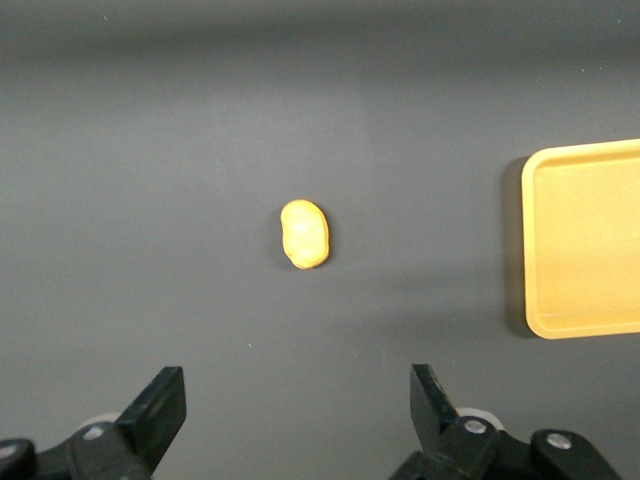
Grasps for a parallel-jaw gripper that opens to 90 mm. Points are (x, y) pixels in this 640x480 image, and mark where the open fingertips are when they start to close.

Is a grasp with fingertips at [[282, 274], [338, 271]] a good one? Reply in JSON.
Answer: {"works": false, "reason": "slips"}

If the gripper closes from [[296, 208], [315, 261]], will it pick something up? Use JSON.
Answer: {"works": false, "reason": "too_narrow"}

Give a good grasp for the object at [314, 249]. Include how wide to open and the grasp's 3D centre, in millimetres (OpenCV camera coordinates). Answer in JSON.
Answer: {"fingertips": [[277, 236], [334, 230]], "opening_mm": 80, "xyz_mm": [-24, -15, 545]}

